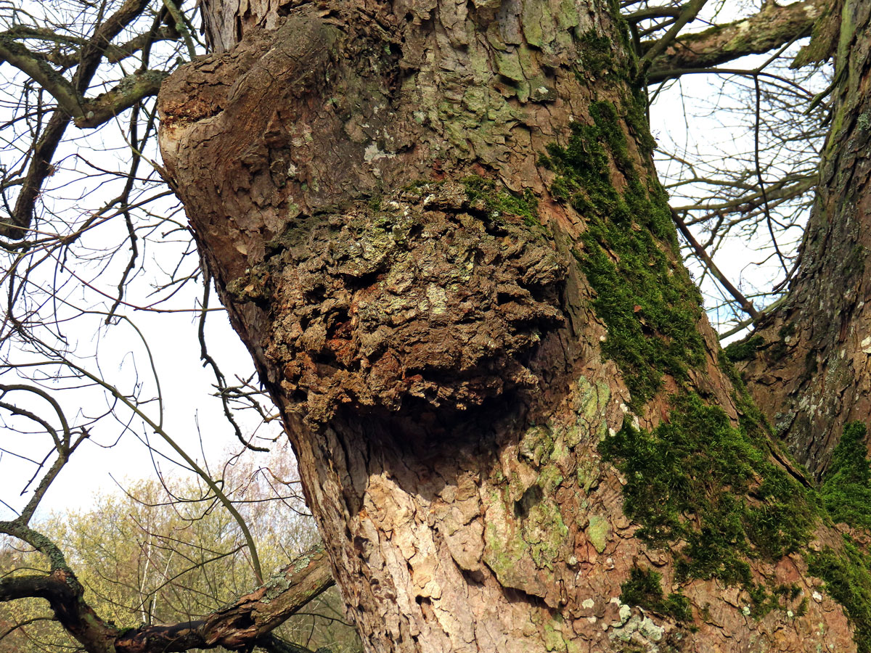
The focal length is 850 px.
- the knot on trunk located at <408, 297> observed depth: 108.3 cm
- the spot at pixel <716, 474> range from camera: 111.9 cm
- direct distance the knot on trunk located at <408, 297>–the spot at pixel <239, 178>: 32.1 cm
- viewer distance to the spot at pixel <239, 178>: 120.2 cm
- distance from camera to the spot at pixel <682, 476>: 109.7 cm
- the spot at pixel <641, 498> camera distance: 108.2 cm
- estimated 3D distance, the spot at pixel <716, 474> to the spot at pixel <641, 498>: 11.5 cm
